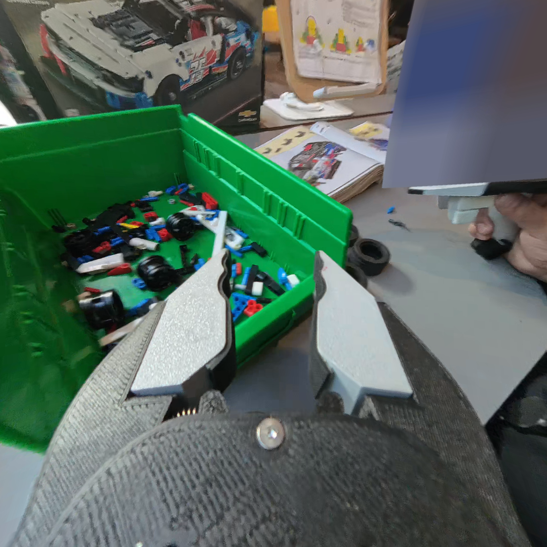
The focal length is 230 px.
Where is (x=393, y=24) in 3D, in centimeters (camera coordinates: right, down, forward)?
(195.5, -406.6, 374.6)

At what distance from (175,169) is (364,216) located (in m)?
0.287

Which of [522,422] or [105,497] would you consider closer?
[105,497]

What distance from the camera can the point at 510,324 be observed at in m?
0.242

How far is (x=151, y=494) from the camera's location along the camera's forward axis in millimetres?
42

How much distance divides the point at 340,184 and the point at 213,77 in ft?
1.176

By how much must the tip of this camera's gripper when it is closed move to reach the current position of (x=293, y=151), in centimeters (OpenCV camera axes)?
(3.6, -19.9, 25.3)

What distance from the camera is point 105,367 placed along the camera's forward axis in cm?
6.7

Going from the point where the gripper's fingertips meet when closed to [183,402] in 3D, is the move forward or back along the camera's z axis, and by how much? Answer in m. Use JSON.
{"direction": "back", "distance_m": 0.089}

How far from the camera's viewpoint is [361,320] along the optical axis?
0.083m

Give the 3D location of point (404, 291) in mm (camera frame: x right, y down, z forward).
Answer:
(149, 20, 260)

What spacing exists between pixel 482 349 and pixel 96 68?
0.664 m

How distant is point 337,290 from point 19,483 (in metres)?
0.222

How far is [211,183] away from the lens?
304 mm

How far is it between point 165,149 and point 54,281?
8.44 inches

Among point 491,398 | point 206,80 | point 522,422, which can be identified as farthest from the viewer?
point 206,80

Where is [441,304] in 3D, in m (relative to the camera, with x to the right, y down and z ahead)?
(0.184, 0.034, 0.251)

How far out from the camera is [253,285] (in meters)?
0.238

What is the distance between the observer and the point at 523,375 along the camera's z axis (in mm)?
208

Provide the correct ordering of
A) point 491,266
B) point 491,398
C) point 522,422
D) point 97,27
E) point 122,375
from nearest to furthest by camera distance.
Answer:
1. point 122,375
2. point 522,422
3. point 491,398
4. point 491,266
5. point 97,27

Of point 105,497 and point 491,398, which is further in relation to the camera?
point 491,398

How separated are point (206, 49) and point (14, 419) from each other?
1.903ft

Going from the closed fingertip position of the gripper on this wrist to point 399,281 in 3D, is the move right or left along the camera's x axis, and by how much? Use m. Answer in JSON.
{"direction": "right", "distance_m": 0.147}

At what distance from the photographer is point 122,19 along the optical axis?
0.357m

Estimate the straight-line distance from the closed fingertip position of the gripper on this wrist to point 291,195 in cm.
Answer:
8.1

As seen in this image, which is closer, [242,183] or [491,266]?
[242,183]

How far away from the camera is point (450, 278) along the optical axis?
0.278 m
